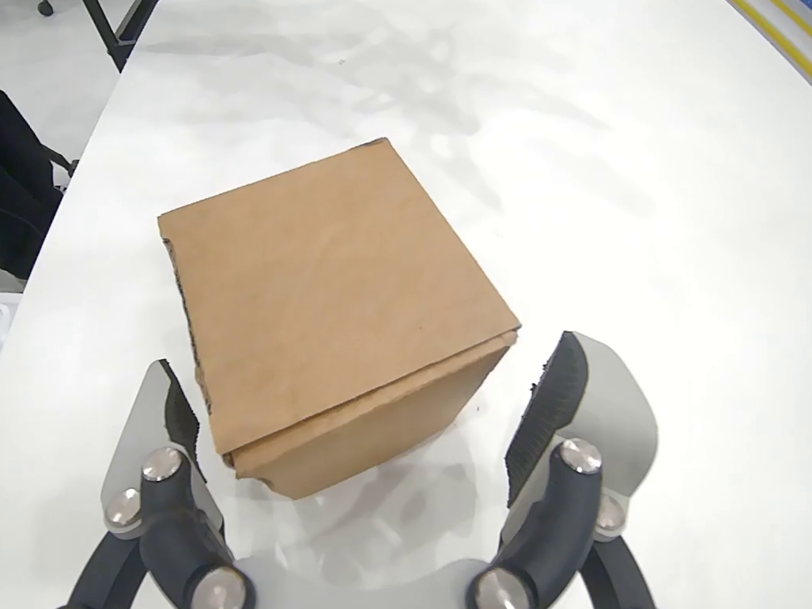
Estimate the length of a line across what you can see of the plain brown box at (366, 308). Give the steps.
Actual span: about 8.0 cm
Edge pixels: (195, 368), (482, 269)
Span in the image = sqrt((482 - 195)^2 + (368 - 269)^2) = 304 px
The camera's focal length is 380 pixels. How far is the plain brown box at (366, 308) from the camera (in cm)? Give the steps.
Depth = focal length * actual span / span in the image = 380 * 8.0 / 304 = 10.0 cm
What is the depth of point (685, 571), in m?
0.143
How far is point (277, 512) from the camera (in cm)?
15.9
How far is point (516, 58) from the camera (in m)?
0.305
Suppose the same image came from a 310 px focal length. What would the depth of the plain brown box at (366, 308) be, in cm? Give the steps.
Depth = focal length * actual span / span in the image = 310 * 8.0 / 304 = 8.2 cm
